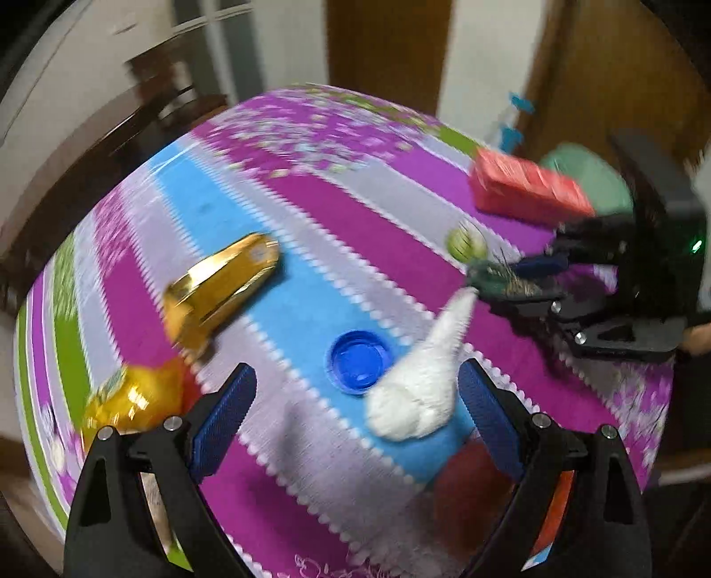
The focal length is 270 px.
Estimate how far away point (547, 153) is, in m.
1.112
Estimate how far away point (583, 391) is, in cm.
14.8
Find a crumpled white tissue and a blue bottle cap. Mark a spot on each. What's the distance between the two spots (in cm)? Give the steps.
Crumpled white tissue: at (418, 391), depth ≈ 12.4 cm
Blue bottle cap: at (358, 363), depth ≈ 16.3 cm
Gap across the image ≈ 3.0 cm
Depth gap = 16.3 - 12.4 = 3.9 cm
Distance = sqrt(gap across the image^2 + depth gap^2) = sqrt(3.0^2 + 3.9^2) = 4.9 cm
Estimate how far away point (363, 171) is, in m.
0.255
